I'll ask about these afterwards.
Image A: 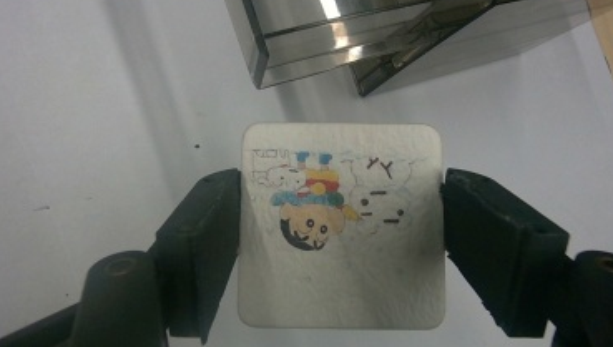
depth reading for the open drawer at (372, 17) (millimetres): 109
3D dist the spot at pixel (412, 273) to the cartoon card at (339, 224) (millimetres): 21
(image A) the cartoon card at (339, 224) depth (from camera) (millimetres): 87
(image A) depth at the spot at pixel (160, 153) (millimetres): 179
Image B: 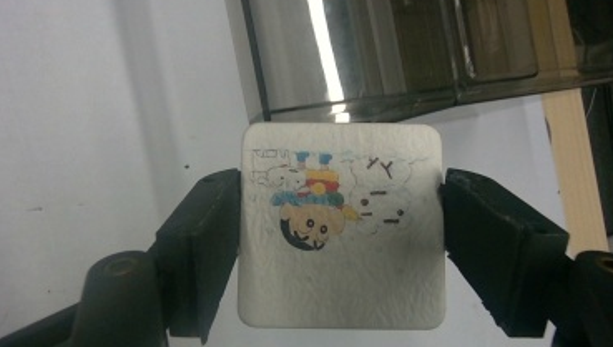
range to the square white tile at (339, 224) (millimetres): 87
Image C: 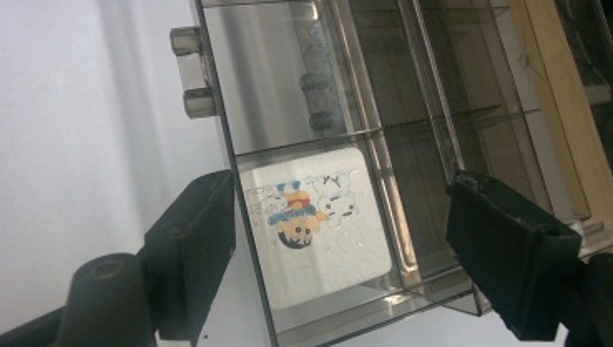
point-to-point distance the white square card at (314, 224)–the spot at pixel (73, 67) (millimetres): 164
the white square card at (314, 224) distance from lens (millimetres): 150
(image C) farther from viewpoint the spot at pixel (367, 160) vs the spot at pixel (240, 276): spot at pixel (240, 276)
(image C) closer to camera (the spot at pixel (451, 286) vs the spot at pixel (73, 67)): spot at pixel (451, 286)
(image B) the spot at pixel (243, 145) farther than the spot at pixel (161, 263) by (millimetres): 26
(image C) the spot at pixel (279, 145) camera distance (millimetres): 230
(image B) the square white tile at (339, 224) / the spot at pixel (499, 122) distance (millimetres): 262
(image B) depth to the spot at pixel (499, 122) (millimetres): 294
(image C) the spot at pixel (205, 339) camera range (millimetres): 199
